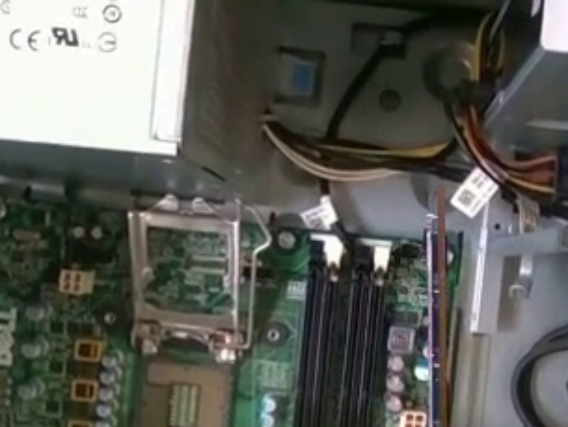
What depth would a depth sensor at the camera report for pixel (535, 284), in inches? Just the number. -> 13.3
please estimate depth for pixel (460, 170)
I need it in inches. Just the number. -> 13.1
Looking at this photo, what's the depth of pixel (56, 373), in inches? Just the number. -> 13.7
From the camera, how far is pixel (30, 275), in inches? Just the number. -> 13.9
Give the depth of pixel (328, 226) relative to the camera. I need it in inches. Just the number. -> 13.4
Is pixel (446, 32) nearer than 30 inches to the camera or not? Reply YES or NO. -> YES
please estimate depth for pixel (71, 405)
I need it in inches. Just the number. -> 13.6
